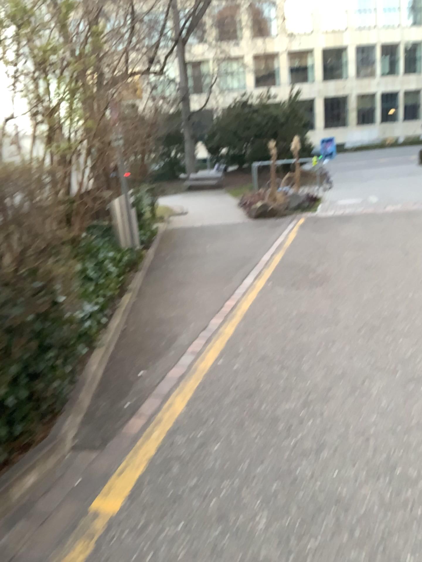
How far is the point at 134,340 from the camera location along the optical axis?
4090 millimetres

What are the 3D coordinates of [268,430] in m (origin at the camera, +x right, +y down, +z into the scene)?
(0.32, 0.86, 2.59)

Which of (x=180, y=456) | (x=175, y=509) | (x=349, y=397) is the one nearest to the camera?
(x=175, y=509)

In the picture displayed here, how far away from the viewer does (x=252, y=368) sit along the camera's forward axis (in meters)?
3.38

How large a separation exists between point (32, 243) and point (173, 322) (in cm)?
221

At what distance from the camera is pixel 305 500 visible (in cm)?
203

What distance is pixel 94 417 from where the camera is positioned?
2877 millimetres

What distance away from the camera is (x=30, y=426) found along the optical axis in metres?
2.47

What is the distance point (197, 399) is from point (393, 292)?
2.68 meters

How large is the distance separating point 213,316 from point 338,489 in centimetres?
263

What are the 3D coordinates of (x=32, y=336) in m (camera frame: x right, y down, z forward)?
(-0.93, 0.32, 2.48)

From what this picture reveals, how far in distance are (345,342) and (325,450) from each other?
146 cm

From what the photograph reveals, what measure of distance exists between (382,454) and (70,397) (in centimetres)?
184

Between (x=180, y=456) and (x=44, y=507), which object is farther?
(x=180, y=456)

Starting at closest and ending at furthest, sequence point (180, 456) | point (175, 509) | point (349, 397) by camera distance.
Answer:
point (175, 509), point (180, 456), point (349, 397)

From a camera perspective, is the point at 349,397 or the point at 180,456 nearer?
the point at 180,456

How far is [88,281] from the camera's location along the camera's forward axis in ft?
15.8

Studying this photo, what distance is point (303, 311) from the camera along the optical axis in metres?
4.51

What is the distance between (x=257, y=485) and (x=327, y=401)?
0.84m

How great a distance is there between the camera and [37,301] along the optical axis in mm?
2527

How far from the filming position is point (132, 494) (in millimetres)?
2191

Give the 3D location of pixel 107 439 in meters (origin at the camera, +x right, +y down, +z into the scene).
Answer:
(-0.58, 0.93, 2.66)
